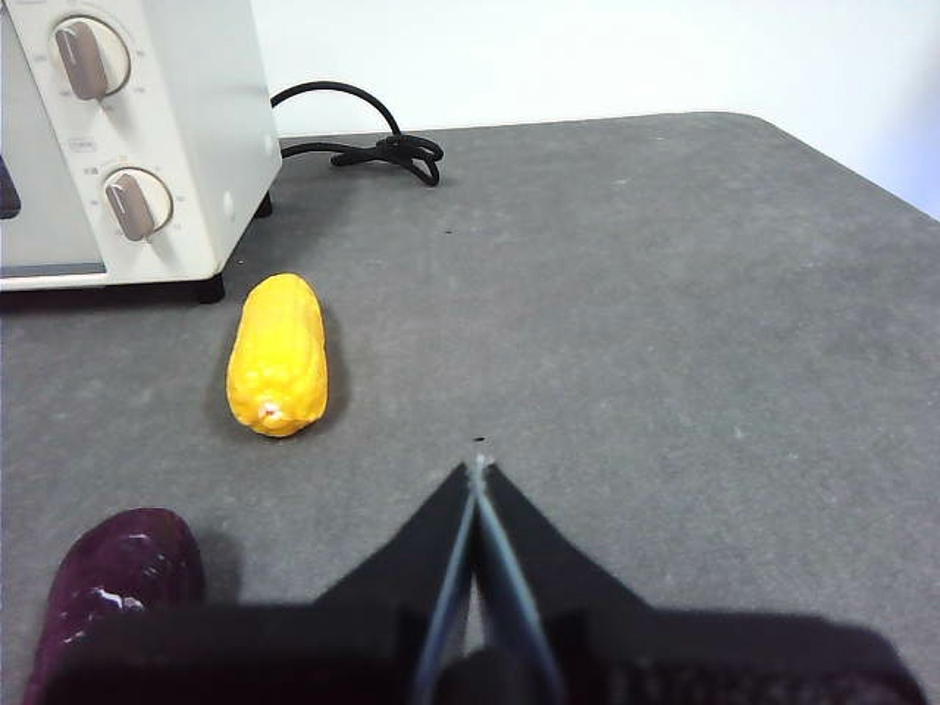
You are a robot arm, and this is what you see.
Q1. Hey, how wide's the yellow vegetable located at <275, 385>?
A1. 4.3 centimetres

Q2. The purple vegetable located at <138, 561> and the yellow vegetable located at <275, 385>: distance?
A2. 10.2 centimetres

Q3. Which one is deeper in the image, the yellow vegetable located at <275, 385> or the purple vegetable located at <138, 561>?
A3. the yellow vegetable

